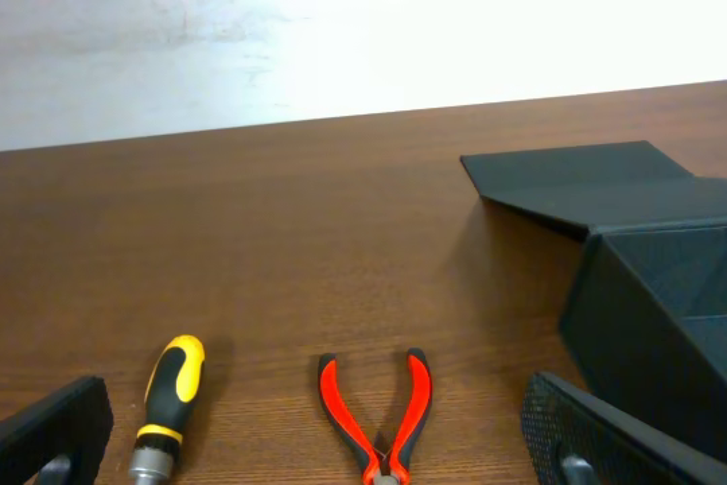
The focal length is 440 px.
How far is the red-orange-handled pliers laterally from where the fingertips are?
Something like 0.5 inches right.
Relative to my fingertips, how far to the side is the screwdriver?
Should be 3.2 inches left.
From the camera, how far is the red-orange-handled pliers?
Looks like 9.6 inches.
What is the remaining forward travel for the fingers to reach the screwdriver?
4.8 inches in the pointing direction.
